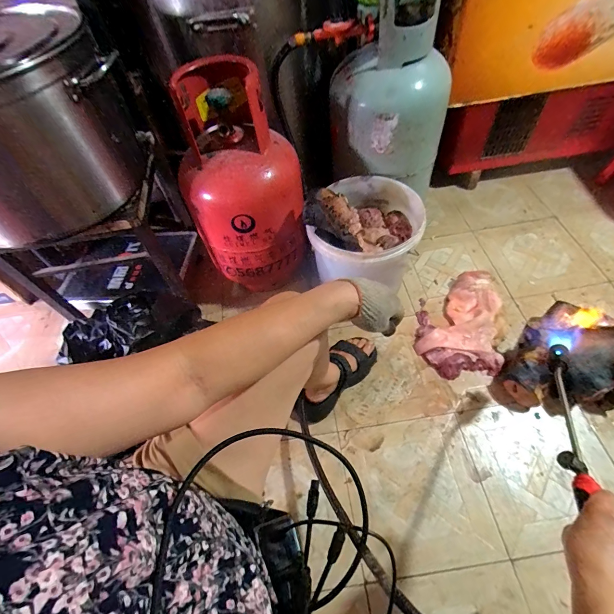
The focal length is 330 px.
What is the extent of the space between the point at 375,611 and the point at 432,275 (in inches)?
35.82

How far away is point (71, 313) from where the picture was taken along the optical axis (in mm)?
984

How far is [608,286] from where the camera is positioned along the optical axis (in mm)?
1054

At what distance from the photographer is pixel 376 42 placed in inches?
32.03

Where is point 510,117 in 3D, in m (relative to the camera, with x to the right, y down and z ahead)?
(0.737, -0.687, 1.196)

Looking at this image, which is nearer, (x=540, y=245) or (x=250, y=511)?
(x=250, y=511)

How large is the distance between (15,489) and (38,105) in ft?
2.21

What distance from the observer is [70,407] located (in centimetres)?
25.3

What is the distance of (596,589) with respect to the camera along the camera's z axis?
31.2 centimetres

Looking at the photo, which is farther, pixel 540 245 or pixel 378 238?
pixel 540 245

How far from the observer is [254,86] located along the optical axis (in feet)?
2.34

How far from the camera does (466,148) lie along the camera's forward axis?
1.27 m

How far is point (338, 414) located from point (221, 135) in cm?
74.8

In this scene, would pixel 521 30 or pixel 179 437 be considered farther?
pixel 521 30

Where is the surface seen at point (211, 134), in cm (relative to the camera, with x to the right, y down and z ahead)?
(-26.2, -47.4, 90.6)

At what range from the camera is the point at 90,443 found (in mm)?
266

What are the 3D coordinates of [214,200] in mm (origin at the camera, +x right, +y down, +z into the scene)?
(-235, -271, 837)

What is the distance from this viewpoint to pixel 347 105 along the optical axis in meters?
0.92

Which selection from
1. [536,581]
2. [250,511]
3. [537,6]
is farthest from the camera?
[537,6]

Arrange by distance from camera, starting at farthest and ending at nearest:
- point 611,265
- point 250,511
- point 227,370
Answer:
point 611,265 > point 250,511 > point 227,370

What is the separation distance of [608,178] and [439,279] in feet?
2.87

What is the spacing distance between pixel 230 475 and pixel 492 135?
56.25 inches

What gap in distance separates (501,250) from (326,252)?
2.480 ft
